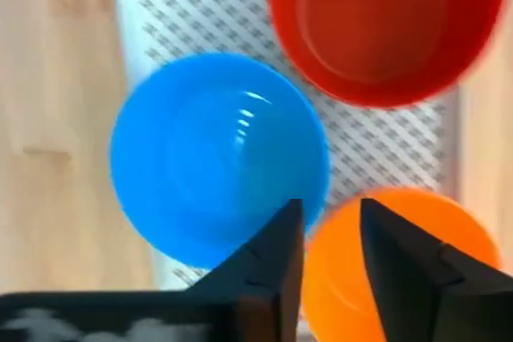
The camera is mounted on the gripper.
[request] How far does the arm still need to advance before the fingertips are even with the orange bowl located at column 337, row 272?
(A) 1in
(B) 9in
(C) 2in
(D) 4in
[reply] D
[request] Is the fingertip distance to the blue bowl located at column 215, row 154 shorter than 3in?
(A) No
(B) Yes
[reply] A
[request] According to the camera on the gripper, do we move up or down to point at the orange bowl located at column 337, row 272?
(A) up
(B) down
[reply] B
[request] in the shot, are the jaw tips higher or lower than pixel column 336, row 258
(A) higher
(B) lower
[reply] A
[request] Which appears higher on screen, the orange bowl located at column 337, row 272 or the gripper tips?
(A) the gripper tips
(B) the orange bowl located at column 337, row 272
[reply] A
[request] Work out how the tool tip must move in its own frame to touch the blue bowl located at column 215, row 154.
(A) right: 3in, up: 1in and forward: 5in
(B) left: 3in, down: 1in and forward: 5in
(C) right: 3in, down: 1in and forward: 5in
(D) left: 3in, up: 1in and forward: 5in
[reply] B
